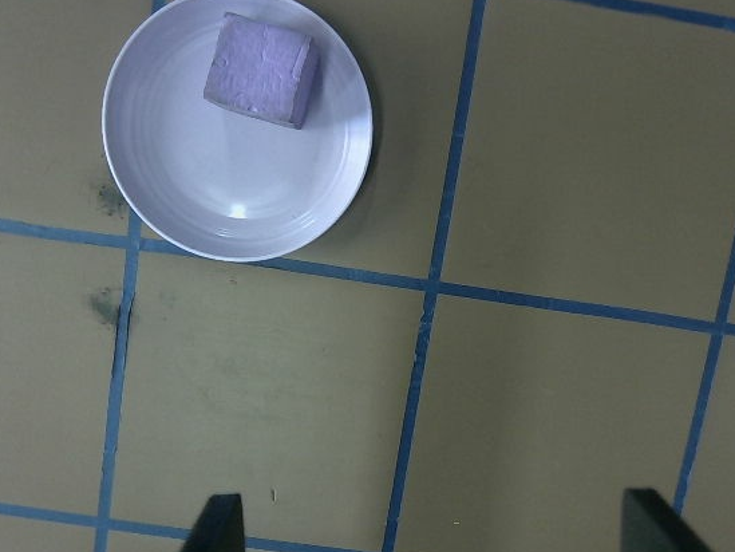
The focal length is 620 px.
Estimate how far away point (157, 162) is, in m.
0.475
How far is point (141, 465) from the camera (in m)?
0.511
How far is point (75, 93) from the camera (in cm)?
47.4
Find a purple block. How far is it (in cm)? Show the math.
Position in the image: (264, 63)
Endpoints: (214, 57), (311, 84)
Span in the image = sqrt((311 - 214)**2 + (84 - 57)**2) = 101 px
True span ~ 6.8 cm
Distance = focal length * true span / span in the image = 620 * 6.8 / 101 = 41.7 cm
